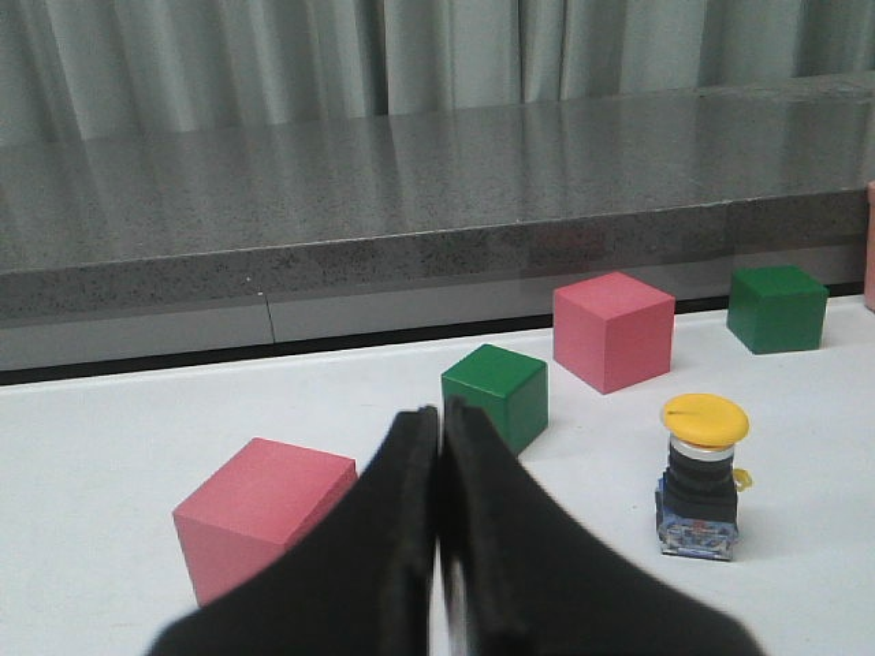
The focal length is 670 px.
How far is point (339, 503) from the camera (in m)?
0.083
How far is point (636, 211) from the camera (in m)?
0.528
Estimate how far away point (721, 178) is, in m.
0.593
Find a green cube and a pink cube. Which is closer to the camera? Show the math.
Green cube: at (496, 395), depth ≈ 39.4 cm
Pink cube: at (260, 513), depth ≈ 30.0 cm
Depths: 30.0 < 39.4
Closer: pink cube
